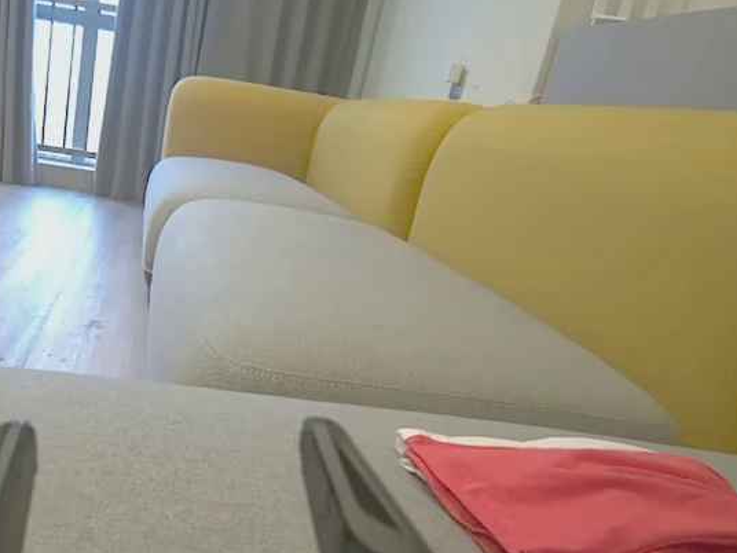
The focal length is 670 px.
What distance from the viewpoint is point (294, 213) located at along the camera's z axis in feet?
5.110

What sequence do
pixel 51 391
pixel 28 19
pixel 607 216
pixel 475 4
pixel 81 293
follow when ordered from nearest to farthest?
pixel 51 391 < pixel 607 216 < pixel 81 293 < pixel 475 4 < pixel 28 19

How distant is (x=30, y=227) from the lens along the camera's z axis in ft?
8.154

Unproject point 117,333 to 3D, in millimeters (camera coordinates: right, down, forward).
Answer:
(-614, 131, 1606)

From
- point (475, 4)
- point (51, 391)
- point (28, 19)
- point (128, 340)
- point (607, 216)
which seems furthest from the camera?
point (28, 19)

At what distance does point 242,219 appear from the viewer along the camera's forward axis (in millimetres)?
1357

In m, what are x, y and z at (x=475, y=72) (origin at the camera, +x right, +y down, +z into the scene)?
(0.311, -0.637, 2.443)

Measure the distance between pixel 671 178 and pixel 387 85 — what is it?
7.722 feet

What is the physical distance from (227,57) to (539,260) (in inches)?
111.06

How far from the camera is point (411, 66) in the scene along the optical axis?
3.025 metres

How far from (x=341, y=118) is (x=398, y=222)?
2.804ft

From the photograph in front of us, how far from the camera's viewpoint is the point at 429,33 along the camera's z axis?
289.1 cm

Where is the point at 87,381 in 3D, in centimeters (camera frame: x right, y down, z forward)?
(-19.1, 7.0, 43.7)

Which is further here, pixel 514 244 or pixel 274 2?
pixel 274 2

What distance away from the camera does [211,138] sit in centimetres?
287.0

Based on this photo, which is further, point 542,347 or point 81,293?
point 81,293

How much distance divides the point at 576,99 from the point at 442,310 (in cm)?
113.1

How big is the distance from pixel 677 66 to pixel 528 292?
63.4 centimetres

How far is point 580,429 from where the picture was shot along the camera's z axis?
2.567ft

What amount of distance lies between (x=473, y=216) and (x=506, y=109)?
0.268m

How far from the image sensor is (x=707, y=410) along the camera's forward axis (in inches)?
34.45

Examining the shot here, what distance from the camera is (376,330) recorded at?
790 millimetres

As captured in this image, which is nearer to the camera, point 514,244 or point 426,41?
point 514,244
